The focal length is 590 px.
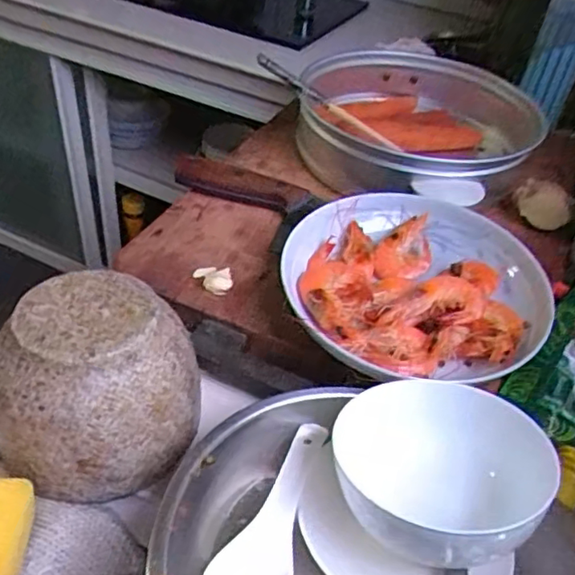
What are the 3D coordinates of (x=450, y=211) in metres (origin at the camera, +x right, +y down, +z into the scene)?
(0.139, -0.064, 0.500)

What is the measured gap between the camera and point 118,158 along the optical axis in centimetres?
136.1

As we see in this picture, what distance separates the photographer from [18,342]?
0.32m

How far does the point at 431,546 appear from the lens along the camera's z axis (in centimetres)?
27.8

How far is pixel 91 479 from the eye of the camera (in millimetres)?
331

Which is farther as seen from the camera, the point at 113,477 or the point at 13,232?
the point at 13,232

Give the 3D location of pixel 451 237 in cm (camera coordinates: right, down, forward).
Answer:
(13.8, -4.2, 49.4)

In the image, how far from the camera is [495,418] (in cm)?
33.8

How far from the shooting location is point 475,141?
0.64 m

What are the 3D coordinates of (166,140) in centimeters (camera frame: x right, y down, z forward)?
(-25.6, -31.2, 124.5)

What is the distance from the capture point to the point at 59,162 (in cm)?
148.4

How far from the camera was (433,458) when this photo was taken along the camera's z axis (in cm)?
33.9

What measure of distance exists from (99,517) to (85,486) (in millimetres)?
20

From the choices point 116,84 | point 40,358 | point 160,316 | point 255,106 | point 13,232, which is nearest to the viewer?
point 40,358

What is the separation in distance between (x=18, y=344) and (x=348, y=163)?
0.35m

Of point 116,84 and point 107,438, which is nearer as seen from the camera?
point 107,438

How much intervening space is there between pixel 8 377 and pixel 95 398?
0.05m

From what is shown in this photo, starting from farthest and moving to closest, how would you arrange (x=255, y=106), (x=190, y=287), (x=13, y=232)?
(x=13, y=232) → (x=255, y=106) → (x=190, y=287)

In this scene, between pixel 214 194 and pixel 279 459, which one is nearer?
pixel 279 459

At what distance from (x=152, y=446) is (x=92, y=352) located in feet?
0.23

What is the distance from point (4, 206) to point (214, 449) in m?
1.53

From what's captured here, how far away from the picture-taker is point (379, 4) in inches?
46.16

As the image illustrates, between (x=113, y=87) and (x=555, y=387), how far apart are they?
1.14 metres
